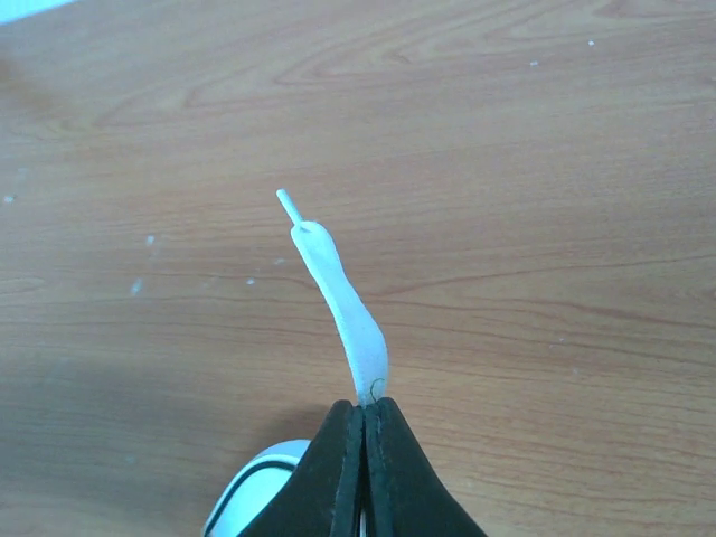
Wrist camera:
| the surface at (125, 131) camera range | 408 millimeters |
| estimated depth of the surface at (90, 26) | 507 millimeters |
| the surface at (284, 153) z distance from camera | 331 millimeters |
| additional distance the surface at (387, 82) beyond the surface at (439, 262) | 64 millimeters |
| 3D dist the surface at (439, 262) to the surface at (90, 26) | 520 millimeters |
| the surface at (585, 102) observed depth | 265 millimeters |
| real distance the surface at (585, 102) to the surface at (284, 153) | 206 millimeters |
